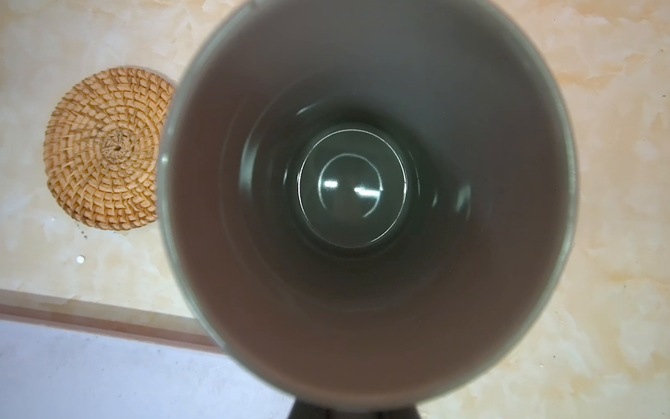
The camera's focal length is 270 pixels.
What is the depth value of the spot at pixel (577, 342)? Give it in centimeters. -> The camera is 18.0 cm from the spot at pixel (577, 342).
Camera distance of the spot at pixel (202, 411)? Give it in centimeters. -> 19.6 cm or so.
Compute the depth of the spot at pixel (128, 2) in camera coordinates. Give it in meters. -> I'd estimate 0.206 m.
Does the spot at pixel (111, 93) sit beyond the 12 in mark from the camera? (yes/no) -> No
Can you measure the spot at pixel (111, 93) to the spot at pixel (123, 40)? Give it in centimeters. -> They're about 4.0 cm apart.
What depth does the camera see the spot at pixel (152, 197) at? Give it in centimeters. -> Estimated at 19.7 cm.
